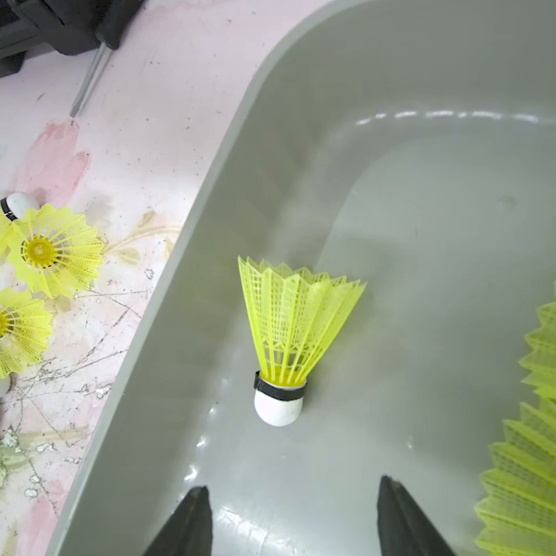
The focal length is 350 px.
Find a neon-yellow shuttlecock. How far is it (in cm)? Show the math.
Position in the image: (54, 256)
Opposite edges: (16, 273), (97, 230)
Span in the image = √((97 − 16)² + (273 − 230)²) = 92 px
Physical span ≈ 7.2 cm
Depth = focal length × physical span / span in the image = 350 × 7.2 / 92 = 27.4 cm
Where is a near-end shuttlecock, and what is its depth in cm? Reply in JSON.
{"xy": [2, 328], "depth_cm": 31.1}
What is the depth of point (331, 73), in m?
0.185
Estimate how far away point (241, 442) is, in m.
0.202
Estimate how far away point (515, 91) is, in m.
0.167
